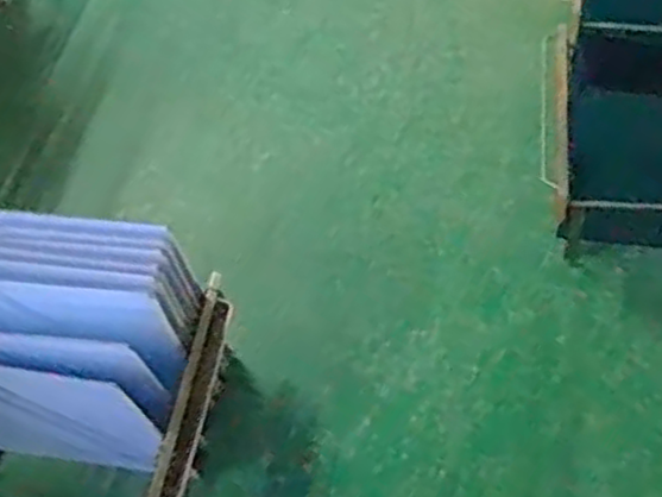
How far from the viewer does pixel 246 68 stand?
213.4 centimetres

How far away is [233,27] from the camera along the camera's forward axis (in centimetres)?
224.5

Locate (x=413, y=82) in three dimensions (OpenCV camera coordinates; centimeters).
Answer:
(19.7, -38.6, 200.2)

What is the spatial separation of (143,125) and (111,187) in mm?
188

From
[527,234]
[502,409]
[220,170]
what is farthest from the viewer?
[220,170]

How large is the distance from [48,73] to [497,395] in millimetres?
1352

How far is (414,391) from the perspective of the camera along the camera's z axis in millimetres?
1565

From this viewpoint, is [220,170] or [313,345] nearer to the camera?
[313,345]

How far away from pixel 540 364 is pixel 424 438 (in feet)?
0.854

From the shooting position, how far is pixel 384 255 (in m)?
1.751

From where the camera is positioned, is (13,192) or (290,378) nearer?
(290,378)

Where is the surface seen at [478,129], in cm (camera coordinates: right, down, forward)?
(33.0, -26.3, 187.7)

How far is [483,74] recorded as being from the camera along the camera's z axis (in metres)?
1.957

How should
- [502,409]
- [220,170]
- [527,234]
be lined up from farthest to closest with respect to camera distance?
[220,170], [527,234], [502,409]

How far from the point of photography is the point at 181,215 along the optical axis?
6.203 ft

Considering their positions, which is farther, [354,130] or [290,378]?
[354,130]

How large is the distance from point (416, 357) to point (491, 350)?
14.3 cm

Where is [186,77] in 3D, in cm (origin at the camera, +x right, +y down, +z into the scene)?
(-34.3, -41.1, 213.4)

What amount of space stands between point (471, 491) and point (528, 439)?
5.48 inches

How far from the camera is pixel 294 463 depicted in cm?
153.1

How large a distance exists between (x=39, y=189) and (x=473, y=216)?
96.3cm

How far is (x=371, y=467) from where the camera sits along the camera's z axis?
1.503m

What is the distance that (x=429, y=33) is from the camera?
2094mm
